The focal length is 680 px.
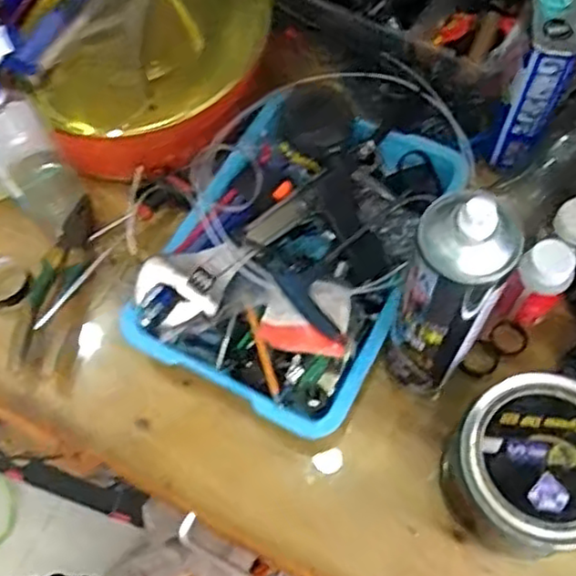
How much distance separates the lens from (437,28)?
762 mm

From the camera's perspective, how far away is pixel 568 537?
47.2 centimetres

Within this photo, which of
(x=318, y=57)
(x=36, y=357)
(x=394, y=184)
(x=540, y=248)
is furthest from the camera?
(x=318, y=57)

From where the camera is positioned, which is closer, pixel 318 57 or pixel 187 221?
pixel 187 221

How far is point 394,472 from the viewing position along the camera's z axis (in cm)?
60.6

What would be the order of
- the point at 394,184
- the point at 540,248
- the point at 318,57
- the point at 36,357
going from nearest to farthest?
the point at 540,248, the point at 36,357, the point at 394,184, the point at 318,57

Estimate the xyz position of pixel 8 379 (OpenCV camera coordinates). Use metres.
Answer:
(-0.264, 0.087, 0.637)

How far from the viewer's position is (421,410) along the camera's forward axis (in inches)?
24.74

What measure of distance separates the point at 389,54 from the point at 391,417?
0.398m

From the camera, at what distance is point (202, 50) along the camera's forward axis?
711 millimetres

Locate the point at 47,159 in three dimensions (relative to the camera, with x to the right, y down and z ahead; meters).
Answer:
(-0.262, -0.141, 0.736)

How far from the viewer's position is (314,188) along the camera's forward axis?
662 millimetres

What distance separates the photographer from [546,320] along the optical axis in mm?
633

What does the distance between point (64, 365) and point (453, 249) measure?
0.396 metres

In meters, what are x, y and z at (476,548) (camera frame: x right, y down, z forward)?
(0.154, 0.213, 0.555)

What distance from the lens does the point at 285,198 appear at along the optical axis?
0.661 m

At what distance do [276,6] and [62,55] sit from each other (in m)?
0.243

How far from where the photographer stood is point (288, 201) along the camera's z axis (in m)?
0.657

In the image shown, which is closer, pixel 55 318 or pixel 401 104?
pixel 55 318

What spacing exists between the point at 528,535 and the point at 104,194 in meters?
0.531

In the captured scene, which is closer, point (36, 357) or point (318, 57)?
point (36, 357)

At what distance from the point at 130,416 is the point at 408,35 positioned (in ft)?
1.610

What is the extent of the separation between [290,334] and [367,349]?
7.0 centimetres
